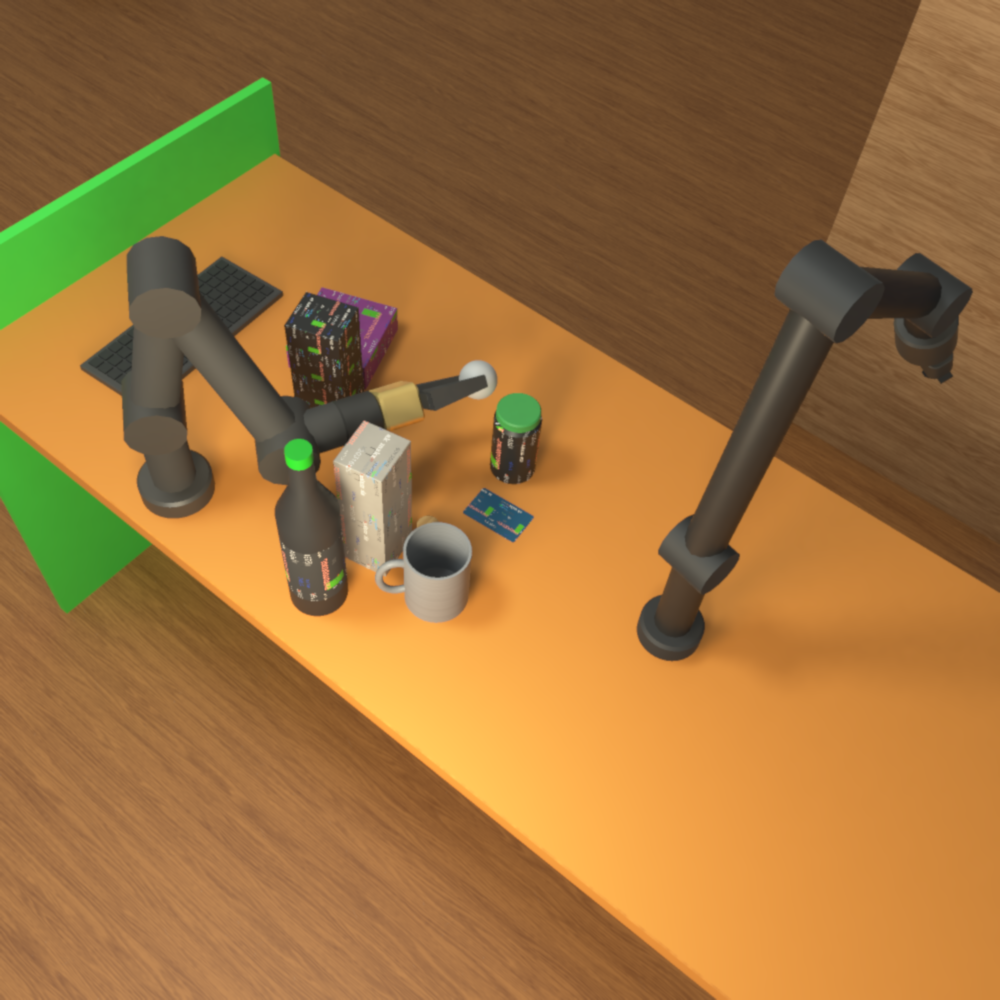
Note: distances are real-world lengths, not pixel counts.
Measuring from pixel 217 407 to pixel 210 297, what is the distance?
213 mm

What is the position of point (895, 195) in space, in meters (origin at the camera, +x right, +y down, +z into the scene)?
(0.742, -0.572, 2.049)

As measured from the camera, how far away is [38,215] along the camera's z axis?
5.289ft

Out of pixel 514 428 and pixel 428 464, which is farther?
pixel 428 464

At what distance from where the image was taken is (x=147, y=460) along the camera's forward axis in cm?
141.9

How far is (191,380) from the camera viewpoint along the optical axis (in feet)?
5.331

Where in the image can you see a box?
[374, 495]

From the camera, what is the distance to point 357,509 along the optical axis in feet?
4.426

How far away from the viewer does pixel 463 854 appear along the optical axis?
1966mm

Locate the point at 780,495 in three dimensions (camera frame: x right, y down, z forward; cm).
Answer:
(40.2, -0.6, 156.6)

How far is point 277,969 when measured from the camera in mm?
1836

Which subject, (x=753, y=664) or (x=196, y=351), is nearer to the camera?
(x=196, y=351)

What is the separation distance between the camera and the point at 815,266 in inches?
37.49

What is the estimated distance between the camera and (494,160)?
3107 millimetres

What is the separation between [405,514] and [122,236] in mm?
738

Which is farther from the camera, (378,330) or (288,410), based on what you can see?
(378,330)

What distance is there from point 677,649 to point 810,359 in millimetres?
492

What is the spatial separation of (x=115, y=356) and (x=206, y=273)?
212 millimetres
